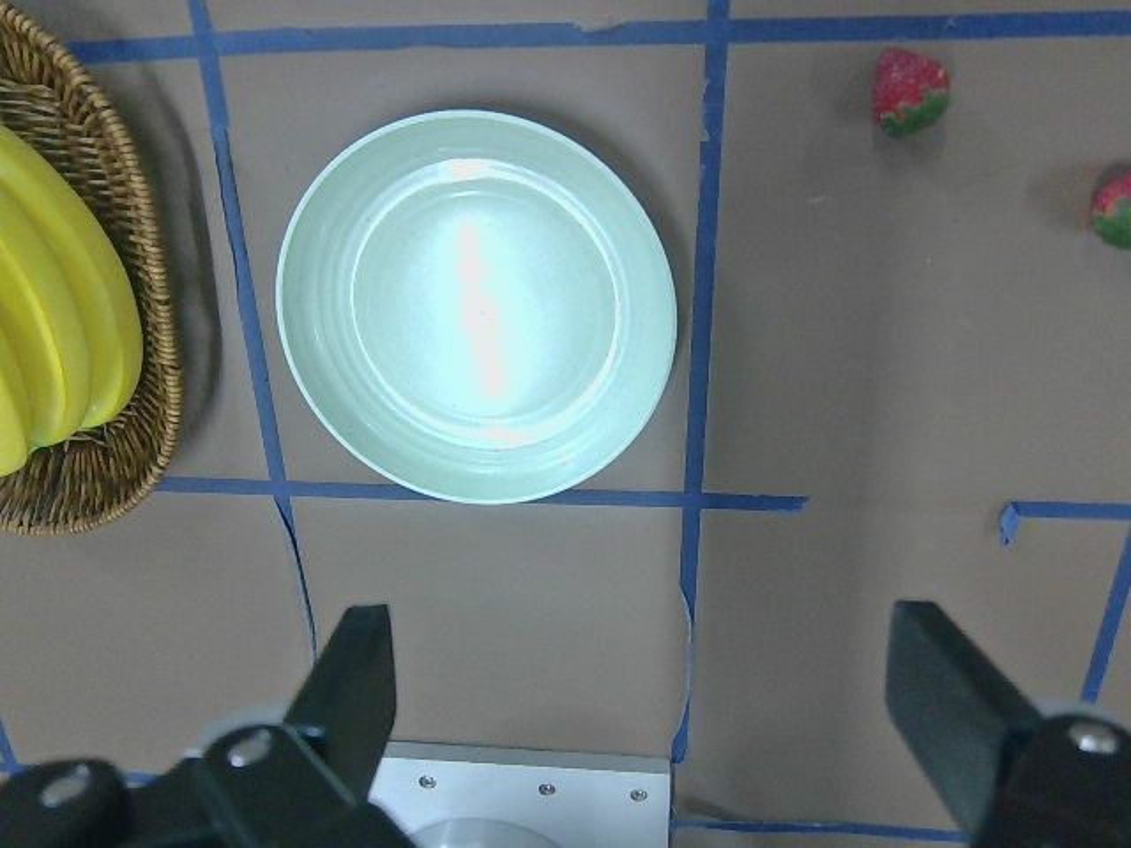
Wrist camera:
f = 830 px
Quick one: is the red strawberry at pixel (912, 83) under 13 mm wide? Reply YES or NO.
NO
